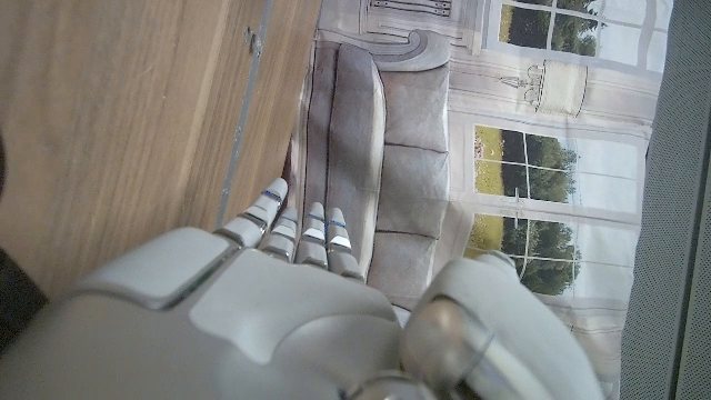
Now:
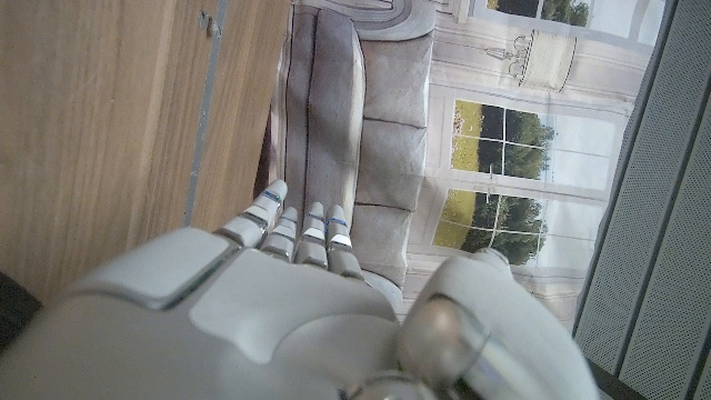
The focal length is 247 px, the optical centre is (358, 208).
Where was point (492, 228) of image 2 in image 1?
[523, 254]
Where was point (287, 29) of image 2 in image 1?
[309, 62]
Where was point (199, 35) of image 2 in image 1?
[243, 48]
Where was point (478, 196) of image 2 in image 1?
[505, 220]
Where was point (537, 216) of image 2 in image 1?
[569, 241]
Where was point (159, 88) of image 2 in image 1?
[206, 94]
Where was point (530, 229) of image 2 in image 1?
[563, 255]
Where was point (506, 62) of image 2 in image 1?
[521, 90]
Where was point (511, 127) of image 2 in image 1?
[532, 150]
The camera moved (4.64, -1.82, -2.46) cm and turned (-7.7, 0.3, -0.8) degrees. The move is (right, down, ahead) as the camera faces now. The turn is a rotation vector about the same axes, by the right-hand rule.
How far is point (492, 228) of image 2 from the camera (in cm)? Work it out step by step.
Same point in image 1: (523, 254)
Lens distortion: small
Without the rotation = (523, 254) rotated by (7.7, -0.3, 0.8) degrees = (518, 222)
Disparity in x = 518 - 492 = 26 px
Pixels from centre = 518 - 358 = 160 px
Depth = (focal length * move right - pixels from centre * move ahead) / disparity = (247 * 4.64 - 160 * (-2.46)) / 26 = (1146.08 - (-393.6)) / 26 = 1539.68 / 26 = 59.2 cm
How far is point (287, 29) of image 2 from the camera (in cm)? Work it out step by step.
Same point in image 1: (309, 62)
Lens distortion: small, but non-square pixels can throw off triangulation
Depth ~ 53.2 cm
